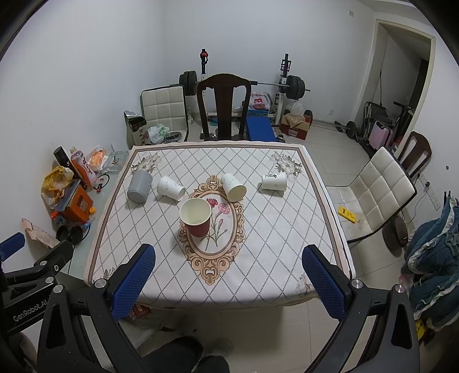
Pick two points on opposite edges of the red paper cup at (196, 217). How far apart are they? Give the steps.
True size ≈ 8.5 cm
Endpoints: (179, 215), (210, 220)
Size in pixels = √((210 − 179)² + (220 − 215)²) = 31 px
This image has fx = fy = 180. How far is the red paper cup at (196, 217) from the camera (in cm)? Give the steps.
Depth = focal length × true size ÷ size in pixels = 180 × 8.5 ÷ 31 = 49.4 cm
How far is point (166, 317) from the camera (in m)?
0.63
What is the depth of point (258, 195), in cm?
64.8
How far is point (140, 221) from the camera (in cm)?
56.8
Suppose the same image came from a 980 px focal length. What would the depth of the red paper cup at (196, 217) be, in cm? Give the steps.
Depth = focal length × true size ÷ size in pixels = 980 × 8.5 ÷ 31 = 268.7 cm
